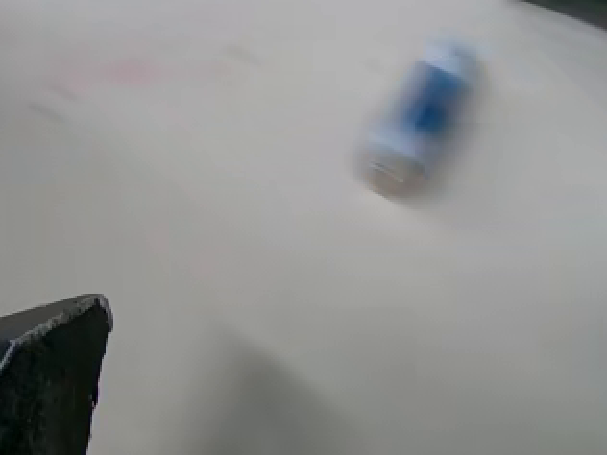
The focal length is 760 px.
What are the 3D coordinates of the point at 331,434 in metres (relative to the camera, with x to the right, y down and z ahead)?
(0.005, 0.035, 0.127)

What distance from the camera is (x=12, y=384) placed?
6.8cm

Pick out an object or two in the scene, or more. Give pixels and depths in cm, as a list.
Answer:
- battery [415,119]: 17.9 cm

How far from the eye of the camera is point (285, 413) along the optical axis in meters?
0.131

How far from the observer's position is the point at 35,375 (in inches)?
2.89

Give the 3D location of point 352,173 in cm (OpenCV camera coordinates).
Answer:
(1.1, -1.2, 17.7)

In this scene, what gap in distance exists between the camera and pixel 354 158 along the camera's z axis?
0.593 ft

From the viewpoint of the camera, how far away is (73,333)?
0.287 feet

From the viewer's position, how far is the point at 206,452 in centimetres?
12.5

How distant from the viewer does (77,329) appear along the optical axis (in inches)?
3.52

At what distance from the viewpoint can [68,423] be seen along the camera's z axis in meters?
0.082
